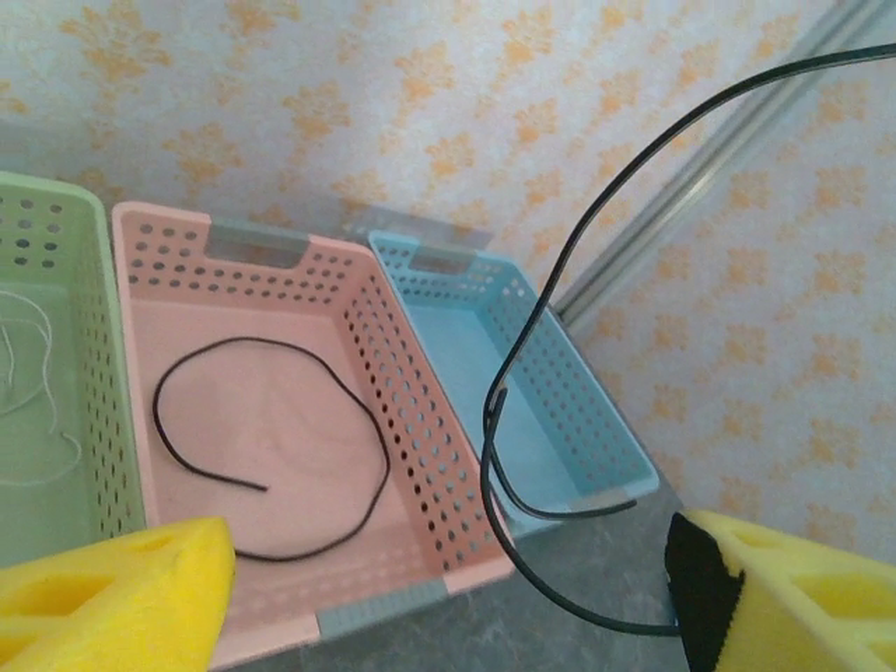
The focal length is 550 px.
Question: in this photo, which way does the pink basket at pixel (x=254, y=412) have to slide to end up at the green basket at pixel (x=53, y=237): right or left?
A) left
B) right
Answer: A)

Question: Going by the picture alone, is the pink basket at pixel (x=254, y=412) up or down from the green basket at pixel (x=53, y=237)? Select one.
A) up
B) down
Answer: B)

